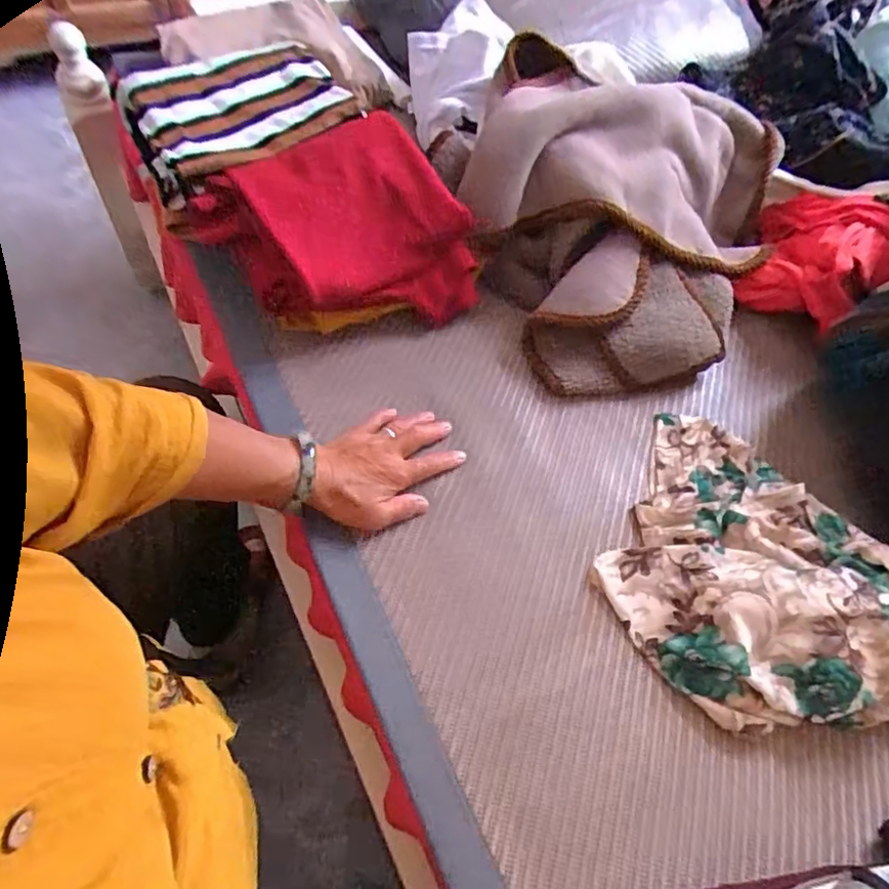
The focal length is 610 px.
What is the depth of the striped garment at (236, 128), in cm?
67.4
